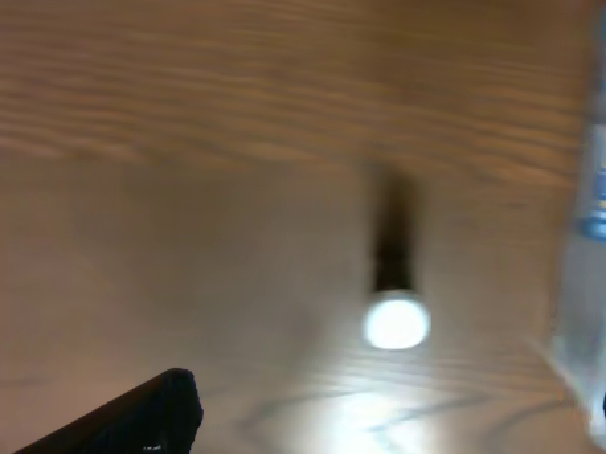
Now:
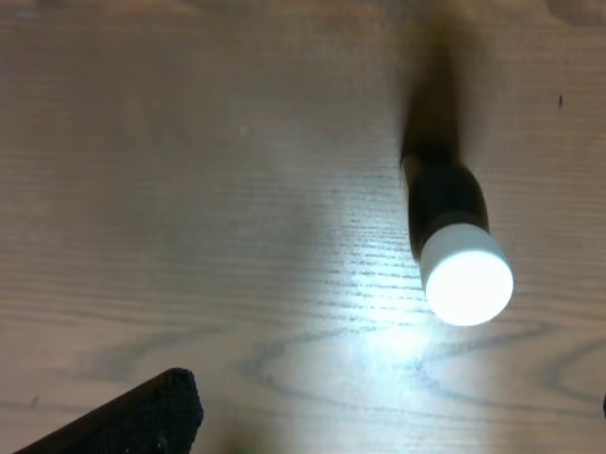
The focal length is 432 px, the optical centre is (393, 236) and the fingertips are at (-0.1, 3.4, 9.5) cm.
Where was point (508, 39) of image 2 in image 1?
[438, 187]
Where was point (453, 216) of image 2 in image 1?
[392, 286]
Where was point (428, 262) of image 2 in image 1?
[374, 310]
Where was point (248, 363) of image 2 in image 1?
[245, 421]
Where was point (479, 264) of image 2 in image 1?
[404, 309]
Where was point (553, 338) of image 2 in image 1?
[488, 406]
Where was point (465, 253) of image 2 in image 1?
[393, 302]
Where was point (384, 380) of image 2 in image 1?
[352, 439]
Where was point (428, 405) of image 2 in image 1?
out of view
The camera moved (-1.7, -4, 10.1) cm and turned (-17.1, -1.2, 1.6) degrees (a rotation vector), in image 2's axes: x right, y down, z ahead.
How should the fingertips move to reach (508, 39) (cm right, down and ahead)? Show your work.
In image 1: (438, 187)
Lens distortion: small
With the camera's turn undone = (438, 187) rotated by (17.1, 1.2, -1.6) degrees = (448, 46)
Disparity in x = 448 - 508 = -60 px
Pixels from centre = 448 - 393 = 55 px
Depth = (focal length · move right - pixels from centre · move ahead) / disparity = (432 · (-1.7) - 55 · 10.1) / (-60) = (-734.4 - 555.5) / (-60) = -1289.9 / (-60) = 21.5 cm
Right of the camera = (x - centre x) · depth / focal length = (508 - 393) · 21.5 / 432 = 5.7 cm
Down from the camera = (y - centre y) · depth / focal length = (39 - 236) · 21.5 / 432 = -9.8 cm
From the fingertips = (right, down, depth) - fingertips = (5.7, -9.8, 21.5) - (-0.1, 3.4, 9.5) = (5.8, -13.2, 12.0) cm
If I closed now, would that point be between the fingertips? no
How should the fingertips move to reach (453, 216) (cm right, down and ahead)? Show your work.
In image 1: (392, 286)
Lens distortion: small
With the camera's turn undone = (392, 286) rotated by (17.1, 1.2, -1.6) degrees = (401, 156)
Disparity in y = 156 - 216 = -60 px
Pixels from centre = 156 - 236 = -80 px
Depth = (focal length · move down - pixels from centre · move ahead) / disparity = (432 · (-4) - (-80) · 10.1) / (-60) = (-1728 - (-808)) / (-60) = -920 / (-60) = 15.3 cm
Right of the camera = (x - centre x) · depth / focal length = (453 - 393) · 15.3 / 432 = 2.1 cm
Down from the camera = (y - centre y) · depth / focal length = (216 - 236) · 15.3 / 432 = -0.7 cm
From the fingertips = (right, down, depth) - fingertips = (2.1, -0.7, 15.3) - (-0.1, 3.4, 9.5) = (2.2, -4.1, 5.8) cm
If I closed now, would that point be between the fingertips? no
